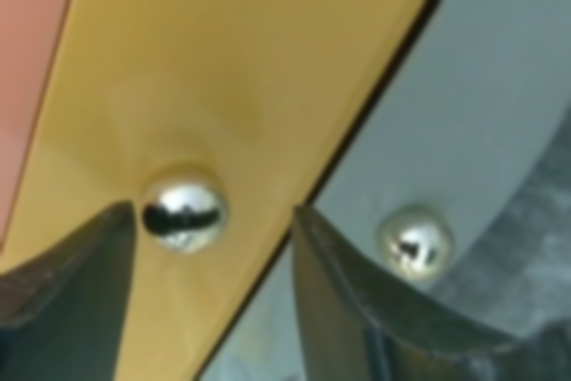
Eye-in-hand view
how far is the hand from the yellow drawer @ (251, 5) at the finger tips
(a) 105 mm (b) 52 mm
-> b
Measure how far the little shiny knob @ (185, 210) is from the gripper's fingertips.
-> 6 mm
